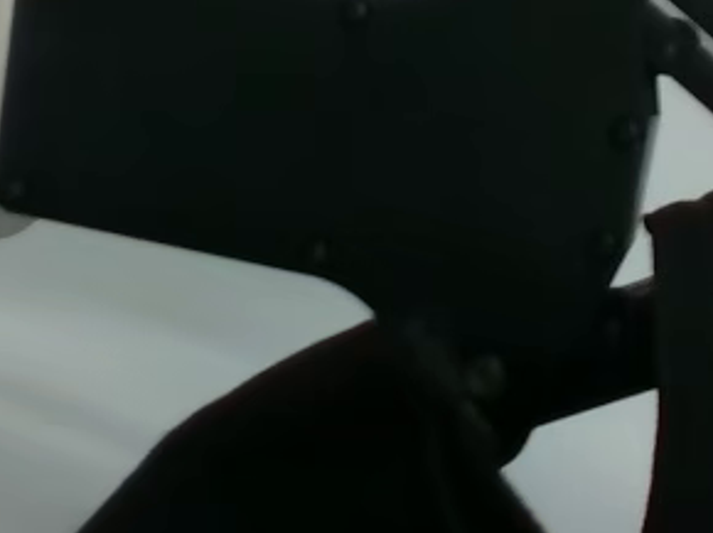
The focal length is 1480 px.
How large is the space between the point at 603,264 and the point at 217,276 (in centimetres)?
25.7

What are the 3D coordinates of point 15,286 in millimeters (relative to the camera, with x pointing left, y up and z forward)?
(91, -5, 402)

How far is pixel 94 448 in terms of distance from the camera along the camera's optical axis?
0.374 m

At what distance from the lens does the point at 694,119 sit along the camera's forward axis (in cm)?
57.8

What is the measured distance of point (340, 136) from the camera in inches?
7.33

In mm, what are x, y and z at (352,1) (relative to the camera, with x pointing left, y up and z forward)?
(0, 33, 184)

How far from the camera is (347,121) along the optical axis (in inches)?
7.32

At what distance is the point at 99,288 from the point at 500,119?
0.247m

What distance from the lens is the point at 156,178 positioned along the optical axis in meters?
0.193

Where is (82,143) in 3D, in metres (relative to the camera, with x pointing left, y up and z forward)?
(0.036, 0.016, 0.195)

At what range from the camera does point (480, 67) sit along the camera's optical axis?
0.595 ft

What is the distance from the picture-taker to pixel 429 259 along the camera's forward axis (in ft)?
0.609

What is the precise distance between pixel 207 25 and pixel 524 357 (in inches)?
2.29

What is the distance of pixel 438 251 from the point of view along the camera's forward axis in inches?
7.30

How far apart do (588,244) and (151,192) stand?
0.186 ft

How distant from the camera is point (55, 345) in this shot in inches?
15.45

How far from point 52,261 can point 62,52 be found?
223 millimetres
